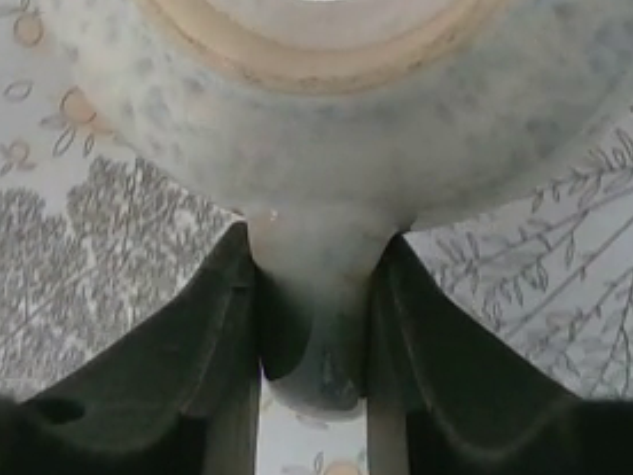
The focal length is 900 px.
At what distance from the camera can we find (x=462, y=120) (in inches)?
3.89

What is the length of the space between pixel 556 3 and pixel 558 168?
22 mm

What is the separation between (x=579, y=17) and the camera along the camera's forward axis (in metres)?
0.094

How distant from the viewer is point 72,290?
26.7 cm

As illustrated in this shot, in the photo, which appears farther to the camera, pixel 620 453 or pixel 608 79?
pixel 608 79

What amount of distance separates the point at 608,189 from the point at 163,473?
19.1 cm

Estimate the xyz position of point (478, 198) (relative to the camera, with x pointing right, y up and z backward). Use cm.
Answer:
(1.9, 0.5, -10.8)

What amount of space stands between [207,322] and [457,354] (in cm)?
2.8

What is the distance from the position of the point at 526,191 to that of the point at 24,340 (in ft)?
0.681

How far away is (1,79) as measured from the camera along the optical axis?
0.242m

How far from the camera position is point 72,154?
0.247m

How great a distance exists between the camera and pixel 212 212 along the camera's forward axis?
0.803ft

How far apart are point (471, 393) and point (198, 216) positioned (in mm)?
172

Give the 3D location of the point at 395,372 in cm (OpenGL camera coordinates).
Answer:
(0.8, -1.3, -9.1)

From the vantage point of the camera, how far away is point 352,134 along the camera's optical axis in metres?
0.101

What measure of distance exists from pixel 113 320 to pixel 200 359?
0.602ft

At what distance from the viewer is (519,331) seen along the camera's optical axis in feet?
0.789

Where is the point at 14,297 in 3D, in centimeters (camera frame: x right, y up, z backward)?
(-9.0, -1.7, -27.3)

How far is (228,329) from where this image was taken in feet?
0.332
